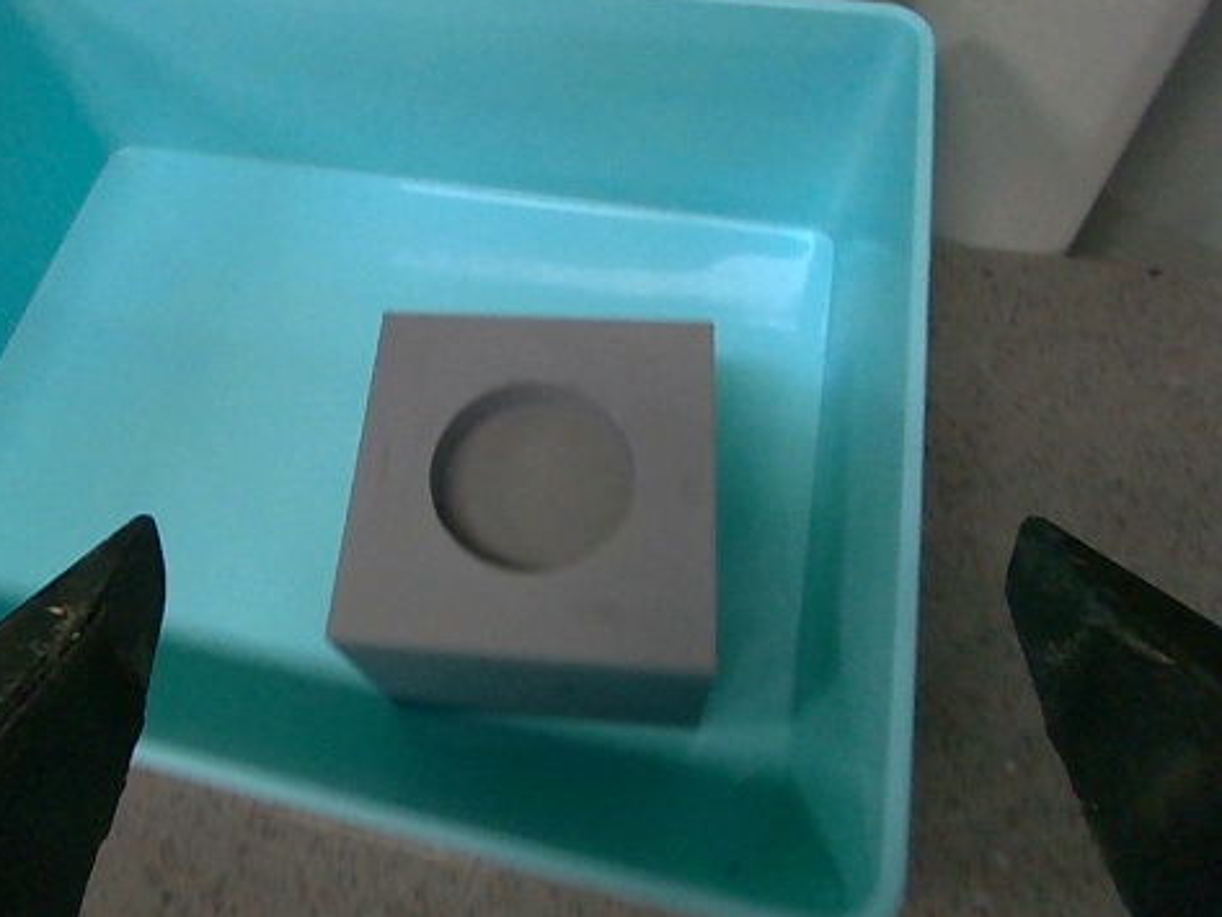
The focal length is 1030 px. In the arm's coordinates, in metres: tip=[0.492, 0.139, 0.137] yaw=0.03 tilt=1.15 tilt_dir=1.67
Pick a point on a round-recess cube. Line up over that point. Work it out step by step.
Round-recess cube: at (662, 409)
Where the gripper would land: (627, 867)
Offset right in the picture ≈ 0.018 m
Offset up in the picture ≈ 0.094 m
Picture right, in the arm's axes = (cos(yaw), sin(yaw)) = (cos(0.03), sin(0.03)) = (1.000, 0.030)
Picture up, in the arm's axes = (-sin(yaw), cos(yaw)) = (-0.030, 1.000)
Move = offset right × picture right + offset up × picture up = 0.018 × (1.000, 0.030) + 0.094 × (-0.030, 1.000) = (0.015, 0.095) m
Target = tip + move = (0.492, 0.139) + (0.015, 0.095) = (0.507, 0.234) m
Length of the move = √(0.015² + 0.095²) = 0.096 m
Lined up already (within 0.02 m)? 0.096 ≥ 0.02, so no
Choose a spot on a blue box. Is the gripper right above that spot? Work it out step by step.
Blue box: at (432, 71)
Where the gripper would land: (627, 867)
Offset right in the picture ≈ -0.049 m
Offset up in the picture ≈ 0.238 m
Picture right, in the arm's axes = (cos(yaw), sin(yaw)) = (cos(0.03), sin(0.03)) = (1.000, 0.030)
Picture up, in the arm's axes = (-sin(yaw), cos(yaw)) = (-0.030, 1.000)
Move = offset right × picture right + offset up × picture up = -0.049 × (1.000, 0.030) + 0.238 × (-0.030, 1.000) = (-0.056, 0.237) m
Target = tip + move = (0.492, 0.139) + (-0.056, 0.237) = (0.436, 0.376) m
Length of the move = √((-0.056)² + 0.237²) = 0.244 m
Lined up (within 0.02 m)? 0.244 ≥ 0.02, so no
